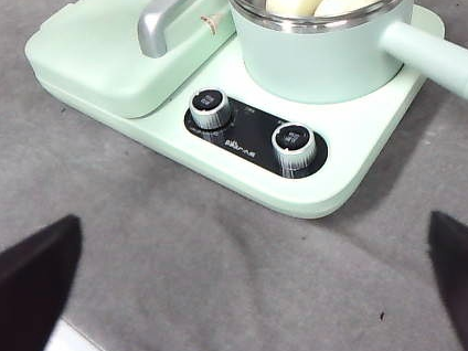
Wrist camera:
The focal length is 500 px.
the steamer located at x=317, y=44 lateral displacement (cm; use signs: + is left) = -4.7
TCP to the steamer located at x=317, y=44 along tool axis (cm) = 26.2
